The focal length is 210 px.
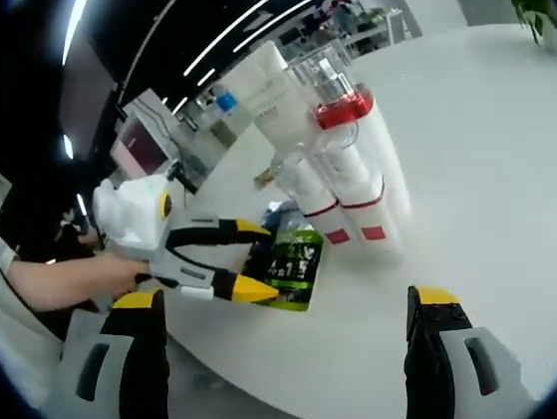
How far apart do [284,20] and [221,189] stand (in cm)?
439.5

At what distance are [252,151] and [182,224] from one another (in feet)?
1.45

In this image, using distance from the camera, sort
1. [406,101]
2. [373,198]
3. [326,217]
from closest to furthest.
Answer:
1. [373,198]
2. [326,217]
3. [406,101]

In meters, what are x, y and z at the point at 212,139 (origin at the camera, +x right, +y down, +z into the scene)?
(-1.158, -1.216, 3.426)

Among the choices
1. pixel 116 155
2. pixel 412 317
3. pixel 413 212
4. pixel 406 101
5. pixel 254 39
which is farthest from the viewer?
pixel 254 39

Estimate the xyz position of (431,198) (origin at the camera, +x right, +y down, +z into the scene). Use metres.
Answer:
(0.151, -0.009, 0.169)

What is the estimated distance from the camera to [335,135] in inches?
4.43

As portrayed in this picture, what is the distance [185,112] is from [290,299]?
16.742 ft

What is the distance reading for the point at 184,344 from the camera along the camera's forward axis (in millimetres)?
240

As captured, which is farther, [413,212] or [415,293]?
[413,212]

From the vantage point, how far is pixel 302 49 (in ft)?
10.61

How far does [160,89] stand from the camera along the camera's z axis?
11.510 feet

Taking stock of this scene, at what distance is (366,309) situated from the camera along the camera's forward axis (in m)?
0.15

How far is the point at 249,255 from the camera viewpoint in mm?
286

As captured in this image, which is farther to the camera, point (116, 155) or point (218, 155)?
point (218, 155)

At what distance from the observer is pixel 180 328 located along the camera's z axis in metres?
0.27

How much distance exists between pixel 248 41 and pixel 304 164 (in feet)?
15.47

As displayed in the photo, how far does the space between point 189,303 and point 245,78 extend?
0.33 meters

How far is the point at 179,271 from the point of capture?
186 mm

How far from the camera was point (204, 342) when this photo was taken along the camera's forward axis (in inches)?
8.80

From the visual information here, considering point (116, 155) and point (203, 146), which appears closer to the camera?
point (116, 155)

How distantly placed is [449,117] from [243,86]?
28.6cm

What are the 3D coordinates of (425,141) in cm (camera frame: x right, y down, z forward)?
(19.3, -8.7, 21.6)
